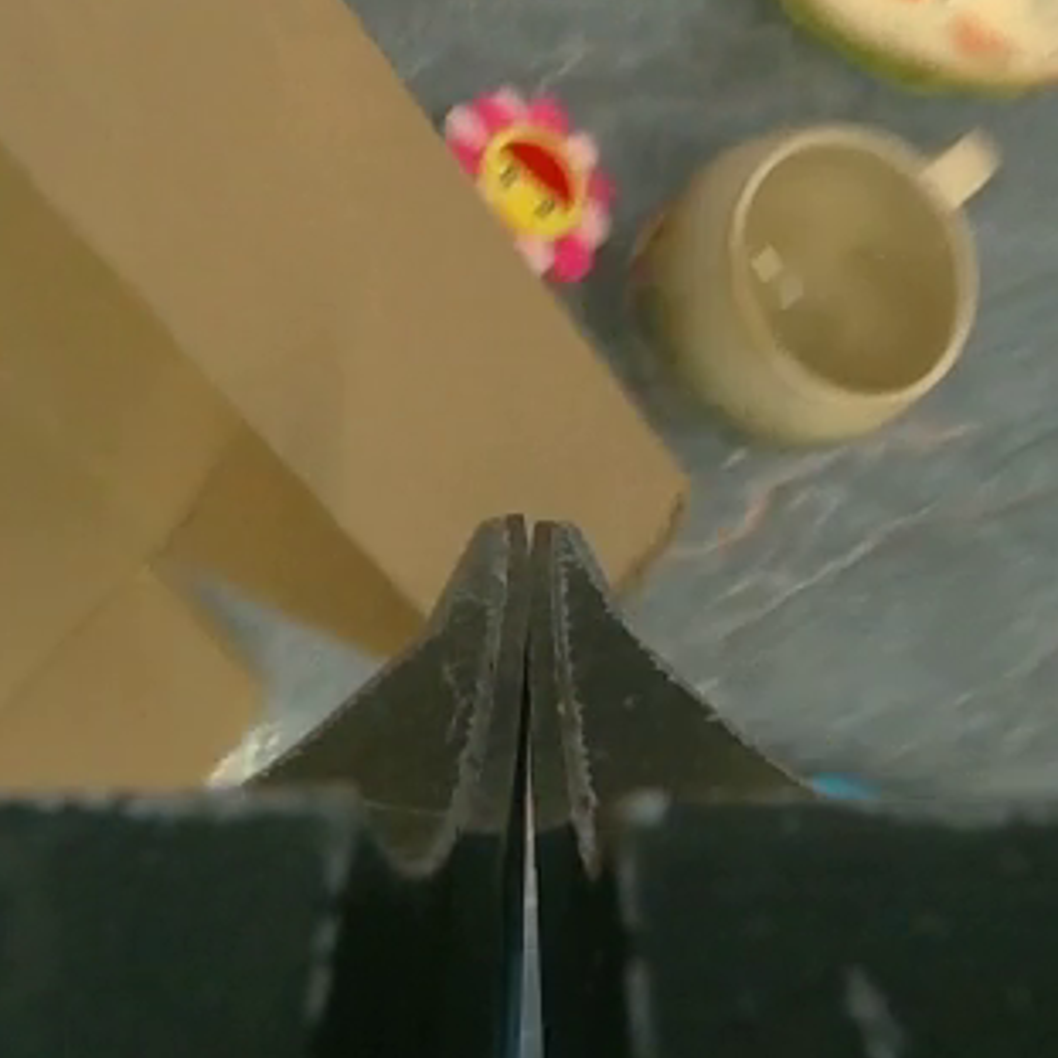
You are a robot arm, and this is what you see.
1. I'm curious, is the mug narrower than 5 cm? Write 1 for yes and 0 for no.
0
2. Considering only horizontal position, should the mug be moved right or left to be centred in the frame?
left
